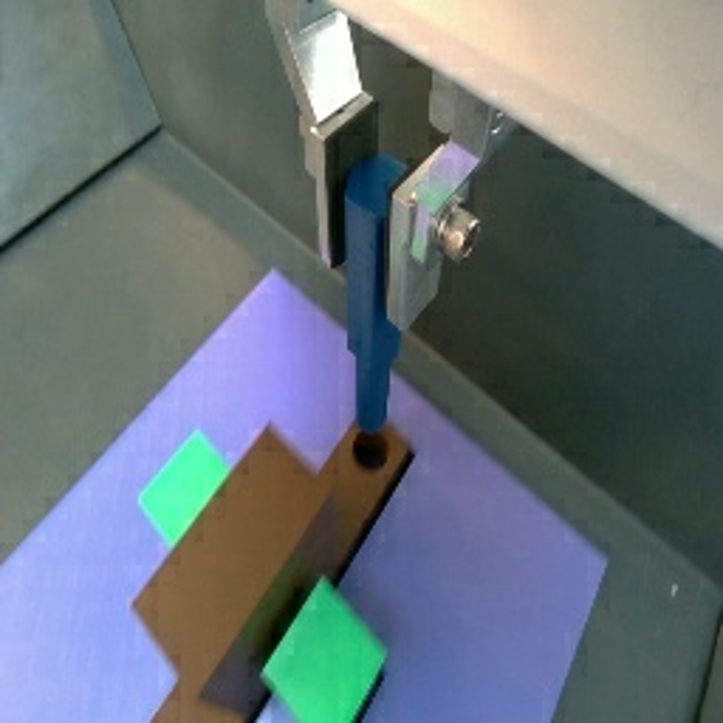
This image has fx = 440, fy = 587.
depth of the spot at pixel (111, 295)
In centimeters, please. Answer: About 35.3 centimeters.
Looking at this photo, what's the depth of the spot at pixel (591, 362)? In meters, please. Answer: Depth: 0.260 meters.
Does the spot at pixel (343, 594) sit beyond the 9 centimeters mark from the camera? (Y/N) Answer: Y
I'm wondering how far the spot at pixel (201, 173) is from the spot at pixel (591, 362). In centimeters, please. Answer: Roughly 35.2 centimeters.
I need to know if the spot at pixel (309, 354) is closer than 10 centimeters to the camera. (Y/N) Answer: N
